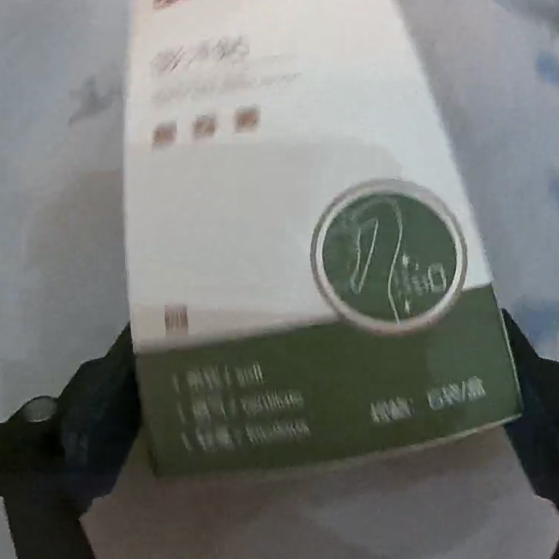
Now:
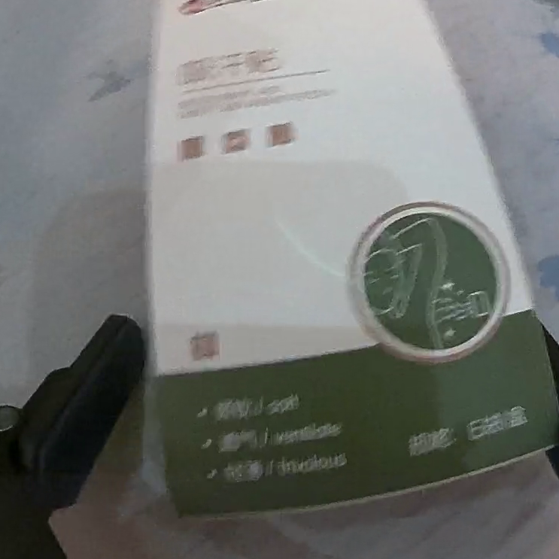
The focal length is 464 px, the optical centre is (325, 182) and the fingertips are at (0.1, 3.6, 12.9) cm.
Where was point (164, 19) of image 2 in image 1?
[140, 10]
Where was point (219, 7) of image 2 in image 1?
out of view
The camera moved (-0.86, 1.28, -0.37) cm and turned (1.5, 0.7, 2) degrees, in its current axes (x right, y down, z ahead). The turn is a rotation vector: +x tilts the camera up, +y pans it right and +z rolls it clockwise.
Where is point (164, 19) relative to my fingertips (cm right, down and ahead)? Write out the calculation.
Match in image 1: (140, 10)
Lens distortion: noticeable, but triangulation still works here
Without the rotation = (140, 10) rotated by (-1.5, -0.7, -2) degrees = (129, 29)
Parallax in x = 129 − 164 = -35 px
Pixels from centre = 129 − 325 = -196 px
Depth = (focal length × move right − pixels from centre × move ahead) ÷ parallax = (464 × (-0.86) − (-196) × (-0.37)) ÷ (-35) = (-399.04 − 72.52) ÷ (-35) = -471.56 ÷ (-35) = 13.5 cm
Right of the camera ≈ -5.1 cm
Down from the camera ≈ -5.2 cm
From the fingertips = (right, down, depth) − fingertips = (-5.1, -5.2, 13.5) − (0.1, 3.6, 12.9) = (-5.2, -8.8, 0.6) cm
Is that point where the fingertips would close? no
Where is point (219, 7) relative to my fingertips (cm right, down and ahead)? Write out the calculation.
Match in image 1: out of view, so can't triangulate
Depth ≈ 13.8 cm
Right of the camera ≈ -3.4 cm
Down from the camera ≈ -5.6 cm
From the fingertips = (right, down, depth) − fingertips = (-3.4, -5.6, 13.8) − (0.1, 3.6, 12.9) = (-3.5, -9.2, 0.9) cm
Is that point where the fingertips would close? no
